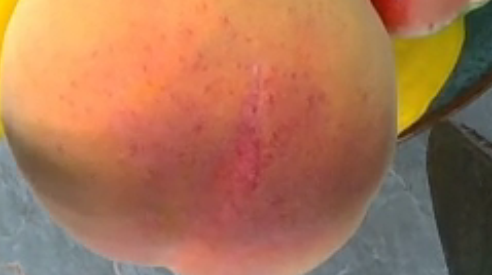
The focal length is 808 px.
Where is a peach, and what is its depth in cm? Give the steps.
Pixel: (198, 93)
Opposite edges: (1, 96), (394, 96)
Apparent size = 394 - 1 = 393 px
True size ≈ 7.3 cm
Depth = focal length · true size / apparent size = 808 · 7.3 / 393 = 15.0 cm
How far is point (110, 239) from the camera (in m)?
0.150
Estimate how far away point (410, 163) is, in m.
0.270
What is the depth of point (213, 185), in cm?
14.1
